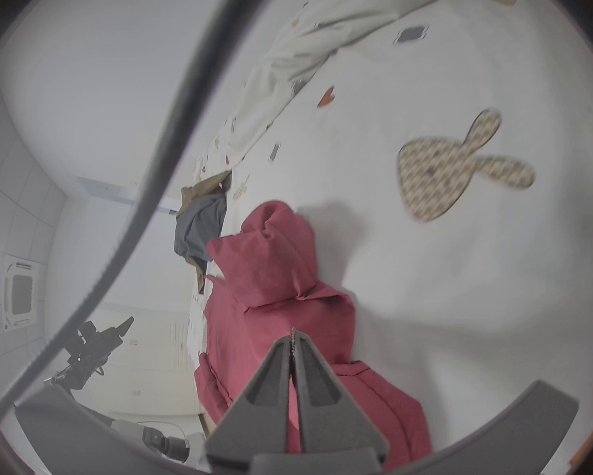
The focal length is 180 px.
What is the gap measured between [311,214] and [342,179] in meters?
0.049

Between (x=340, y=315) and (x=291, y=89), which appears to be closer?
(x=340, y=315)

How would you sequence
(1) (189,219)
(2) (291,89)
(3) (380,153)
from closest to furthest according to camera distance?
1. (3) (380,153)
2. (2) (291,89)
3. (1) (189,219)

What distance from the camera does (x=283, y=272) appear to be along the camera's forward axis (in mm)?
136

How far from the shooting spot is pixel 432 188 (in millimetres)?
90

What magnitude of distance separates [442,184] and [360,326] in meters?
0.104

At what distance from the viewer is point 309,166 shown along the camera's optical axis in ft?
0.685

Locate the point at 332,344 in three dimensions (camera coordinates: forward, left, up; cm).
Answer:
(10.6, -2.4, -7.1)

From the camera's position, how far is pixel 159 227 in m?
2.697

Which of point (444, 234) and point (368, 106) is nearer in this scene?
point (444, 234)

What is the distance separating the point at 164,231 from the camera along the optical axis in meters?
2.745

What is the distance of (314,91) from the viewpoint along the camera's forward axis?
0.248 meters

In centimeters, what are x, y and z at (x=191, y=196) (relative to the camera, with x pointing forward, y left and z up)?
(58.0, 38.0, 15.3)

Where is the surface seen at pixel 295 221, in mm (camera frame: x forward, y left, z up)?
(162, 1, 15)

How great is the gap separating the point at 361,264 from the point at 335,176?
9.1 centimetres

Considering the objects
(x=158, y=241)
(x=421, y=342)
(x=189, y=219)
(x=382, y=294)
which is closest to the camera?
(x=421, y=342)

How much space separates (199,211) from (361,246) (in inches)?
22.62

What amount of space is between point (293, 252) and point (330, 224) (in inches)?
1.75

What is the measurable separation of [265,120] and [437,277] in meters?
0.480

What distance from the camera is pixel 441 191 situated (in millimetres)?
85

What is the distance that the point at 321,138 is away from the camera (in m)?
0.200

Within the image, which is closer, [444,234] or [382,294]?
[444,234]

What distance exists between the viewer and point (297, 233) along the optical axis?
0.514 feet
